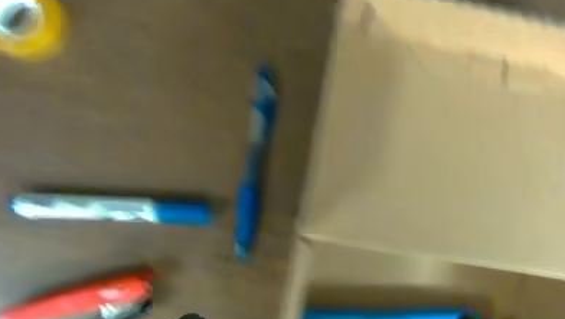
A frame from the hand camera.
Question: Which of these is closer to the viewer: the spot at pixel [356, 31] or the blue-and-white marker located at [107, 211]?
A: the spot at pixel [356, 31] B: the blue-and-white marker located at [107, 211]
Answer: A

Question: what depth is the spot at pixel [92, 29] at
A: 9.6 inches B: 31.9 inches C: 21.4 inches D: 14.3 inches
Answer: D

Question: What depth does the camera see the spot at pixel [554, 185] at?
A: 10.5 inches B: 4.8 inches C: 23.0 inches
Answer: A

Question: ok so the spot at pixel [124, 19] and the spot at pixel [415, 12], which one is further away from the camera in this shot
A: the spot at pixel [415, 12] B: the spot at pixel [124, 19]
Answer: B

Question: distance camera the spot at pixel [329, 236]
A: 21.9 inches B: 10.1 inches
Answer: B

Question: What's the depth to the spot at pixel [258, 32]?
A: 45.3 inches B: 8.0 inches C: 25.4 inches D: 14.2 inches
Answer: D

